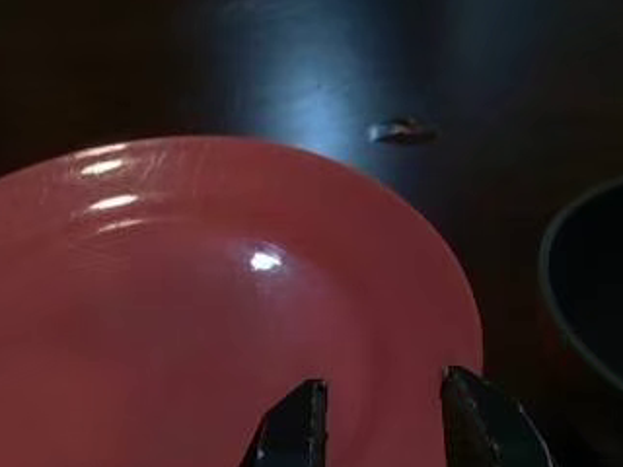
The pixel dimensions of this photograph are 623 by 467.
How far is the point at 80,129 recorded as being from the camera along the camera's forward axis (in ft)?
1.241

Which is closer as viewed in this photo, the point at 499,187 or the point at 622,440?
the point at 622,440

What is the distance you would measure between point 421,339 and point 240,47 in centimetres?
25.7

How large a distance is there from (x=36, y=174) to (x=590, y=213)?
21.5 cm

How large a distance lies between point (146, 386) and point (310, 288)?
64mm

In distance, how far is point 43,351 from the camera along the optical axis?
0.259 m

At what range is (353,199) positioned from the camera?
295 millimetres

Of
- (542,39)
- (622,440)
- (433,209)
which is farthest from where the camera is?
(542,39)

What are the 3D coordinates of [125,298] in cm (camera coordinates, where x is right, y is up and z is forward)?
(-6.5, -2.3, 27.7)

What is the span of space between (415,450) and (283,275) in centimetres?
9.4

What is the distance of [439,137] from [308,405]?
28.1 centimetres

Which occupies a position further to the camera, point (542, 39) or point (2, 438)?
point (542, 39)

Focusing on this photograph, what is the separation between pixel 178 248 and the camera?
0.965 feet

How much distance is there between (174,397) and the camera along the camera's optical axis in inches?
9.49

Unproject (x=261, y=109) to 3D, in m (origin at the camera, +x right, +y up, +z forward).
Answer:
(-0.024, 0.059, 0.389)

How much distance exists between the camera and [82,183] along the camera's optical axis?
1.048ft

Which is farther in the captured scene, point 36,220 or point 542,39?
point 542,39

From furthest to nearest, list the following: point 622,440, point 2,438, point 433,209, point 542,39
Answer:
1. point 542,39
2. point 433,209
3. point 2,438
4. point 622,440

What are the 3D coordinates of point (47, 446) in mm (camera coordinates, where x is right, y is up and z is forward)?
(-78, -63, 229)

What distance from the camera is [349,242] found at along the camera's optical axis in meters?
0.281

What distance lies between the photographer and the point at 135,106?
39.4 cm

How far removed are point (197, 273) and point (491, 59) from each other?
22.1 cm

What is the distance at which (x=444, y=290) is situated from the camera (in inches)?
9.91
